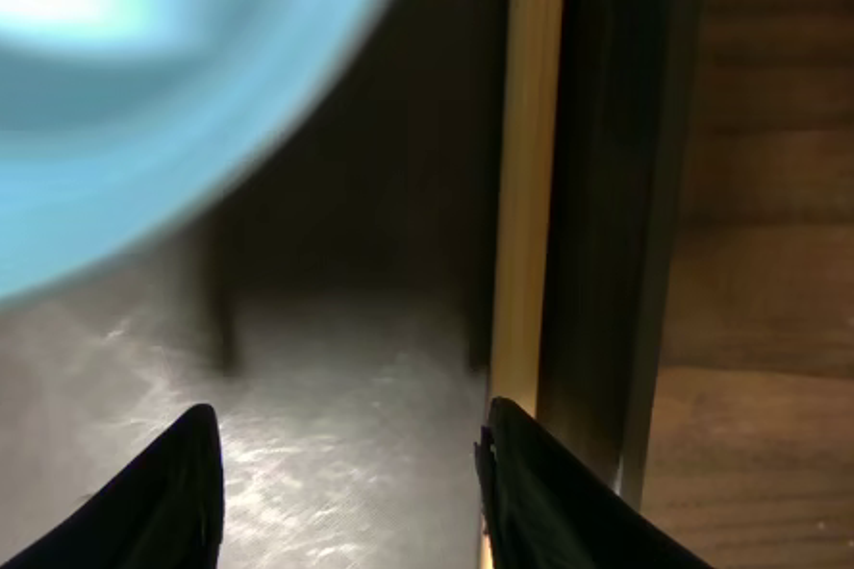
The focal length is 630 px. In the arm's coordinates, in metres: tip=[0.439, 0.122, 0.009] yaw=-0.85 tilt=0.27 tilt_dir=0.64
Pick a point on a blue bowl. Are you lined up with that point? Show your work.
Blue bowl: at (31, 56)
Spot straight below the gripper: (337, 405)
Error right in the image ≈ -0.051 m
Error up in the image ≈ 0.060 m
Image right, in the arm's axes = (cos(yaw), sin(yaw)) = (cos(-0.85), sin(-0.85)) = (0.660, -0.751)
Image up, in the arm's axes = (-sin(yaw), cos(yaw)) = (0.751, 0.660)
Move = error right * image right + error up * image up = -0.051 * (0.660, -0.751) + 0.060 * (0.751, 0.660) = (0.011, 0.078) m
Goal = tip + move = (0.439, 0.122) + (0.011, 0.078) = (0.450, 0.200) m
Length of the move = sqrt(0.011^2 + 0.078^2) = 0.079 m
Lined up (within 0.02 m)? 0.079 >= 0.02, so no
